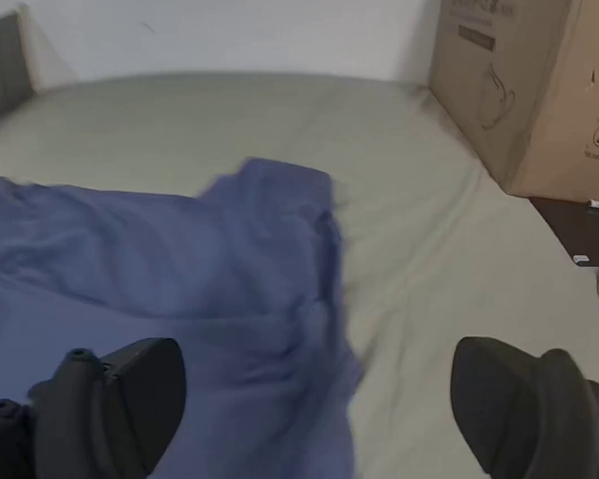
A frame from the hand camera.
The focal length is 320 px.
Find the shirt and give the pixel.
=> <157, 286>
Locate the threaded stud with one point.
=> not in frame
Pick the farther one: the spot at pixel <510, 366> or the spot at pixel <440, 28>.
=> the spot at pixel <440, 28>
how far is the spot at pixel <209, 287> from the spot at pixel <556, 52> in real life
I need it in centimeters.
=> approximately 53.3 centimetres
